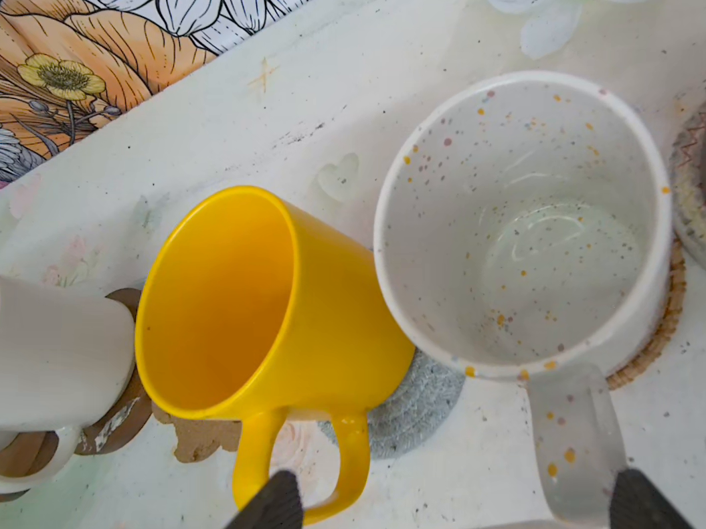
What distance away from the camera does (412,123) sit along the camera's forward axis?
0.941 ft

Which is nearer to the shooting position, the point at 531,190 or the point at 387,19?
the point at 531,190

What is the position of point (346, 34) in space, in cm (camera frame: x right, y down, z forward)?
(-0.2, -16.6, 34.7)

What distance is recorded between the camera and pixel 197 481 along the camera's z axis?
31.3cm

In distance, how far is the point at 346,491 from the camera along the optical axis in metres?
0.204

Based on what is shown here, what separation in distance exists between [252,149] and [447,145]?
24.6cm

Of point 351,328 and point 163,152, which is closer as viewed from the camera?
point 351,328

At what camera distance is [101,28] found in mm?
452

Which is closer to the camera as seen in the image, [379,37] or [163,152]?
[379,37]

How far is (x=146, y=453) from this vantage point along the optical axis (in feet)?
1.139

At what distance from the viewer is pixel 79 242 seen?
478mm

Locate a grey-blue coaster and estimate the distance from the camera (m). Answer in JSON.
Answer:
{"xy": [417, 405], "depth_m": 0.229}

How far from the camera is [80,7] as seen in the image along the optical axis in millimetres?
433

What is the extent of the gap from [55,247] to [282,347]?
42.5 cm

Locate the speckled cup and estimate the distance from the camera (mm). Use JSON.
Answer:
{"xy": [520, 216], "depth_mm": 209}

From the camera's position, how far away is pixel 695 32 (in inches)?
7.59

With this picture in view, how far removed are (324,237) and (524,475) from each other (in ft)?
0.434

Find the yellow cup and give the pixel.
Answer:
[257,301]

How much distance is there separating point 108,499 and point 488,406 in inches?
10.94

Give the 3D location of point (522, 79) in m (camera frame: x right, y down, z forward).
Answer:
(0.054, -0.055, 0.132)
